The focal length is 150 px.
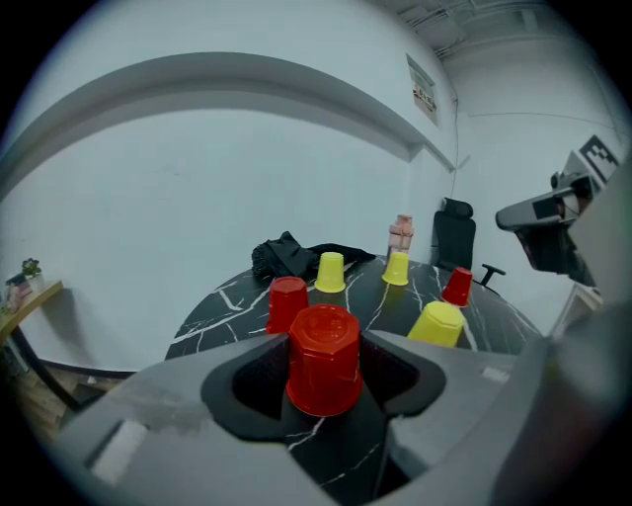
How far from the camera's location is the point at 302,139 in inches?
21.97

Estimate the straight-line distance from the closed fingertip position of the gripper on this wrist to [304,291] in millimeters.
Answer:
86

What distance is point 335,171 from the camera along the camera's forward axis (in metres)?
0.673

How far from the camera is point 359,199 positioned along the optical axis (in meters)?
0.790

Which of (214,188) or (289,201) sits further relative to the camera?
(289,201)

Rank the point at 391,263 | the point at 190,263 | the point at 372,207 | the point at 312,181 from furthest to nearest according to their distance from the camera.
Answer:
the point at 372,207, the point at 312,181, the point at 190,263, the point at 391,263

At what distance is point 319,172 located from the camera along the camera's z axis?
0.641m

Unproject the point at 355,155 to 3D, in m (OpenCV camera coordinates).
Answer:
(0.191, -0.543, 0.693)

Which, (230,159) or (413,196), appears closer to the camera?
(230,159)

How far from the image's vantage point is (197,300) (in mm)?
543

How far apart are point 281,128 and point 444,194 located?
142.4cm

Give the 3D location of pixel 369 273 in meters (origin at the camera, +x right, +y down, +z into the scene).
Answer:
(0.154, 0.049, 0.438)

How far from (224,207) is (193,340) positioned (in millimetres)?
505

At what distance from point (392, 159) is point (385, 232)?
0.497 m

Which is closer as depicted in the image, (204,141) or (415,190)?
(204,141)

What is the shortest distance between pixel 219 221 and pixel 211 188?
13.4 centimetres

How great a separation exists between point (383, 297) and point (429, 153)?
3.945 feet

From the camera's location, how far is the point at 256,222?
1.914ft

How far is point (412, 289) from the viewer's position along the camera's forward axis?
13.57 inches

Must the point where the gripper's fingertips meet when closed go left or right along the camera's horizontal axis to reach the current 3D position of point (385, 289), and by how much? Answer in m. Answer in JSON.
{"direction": "right", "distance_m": 0.156}

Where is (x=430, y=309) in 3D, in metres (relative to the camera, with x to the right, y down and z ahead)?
(0.128, 0.061, 0.144)

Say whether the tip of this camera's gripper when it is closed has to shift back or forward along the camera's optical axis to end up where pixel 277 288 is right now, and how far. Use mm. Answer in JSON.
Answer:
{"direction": "forward", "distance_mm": 74}

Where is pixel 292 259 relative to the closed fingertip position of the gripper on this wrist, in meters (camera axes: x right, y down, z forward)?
(-0.073, -0.048, 0.252)

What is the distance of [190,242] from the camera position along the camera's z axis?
47.7 cm

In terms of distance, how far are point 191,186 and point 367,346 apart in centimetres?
69.3

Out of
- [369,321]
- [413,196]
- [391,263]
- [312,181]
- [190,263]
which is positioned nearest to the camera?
[369,321]

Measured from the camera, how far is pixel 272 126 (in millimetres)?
484
